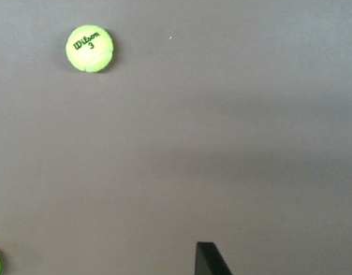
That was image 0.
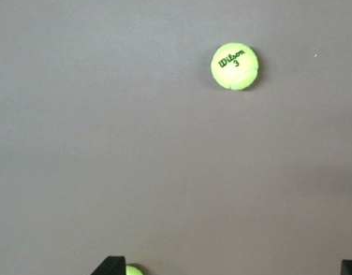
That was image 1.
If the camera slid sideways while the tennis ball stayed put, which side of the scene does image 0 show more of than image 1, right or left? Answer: right
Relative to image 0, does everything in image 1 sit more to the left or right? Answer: right
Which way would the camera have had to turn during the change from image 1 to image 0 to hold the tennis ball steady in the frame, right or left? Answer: left
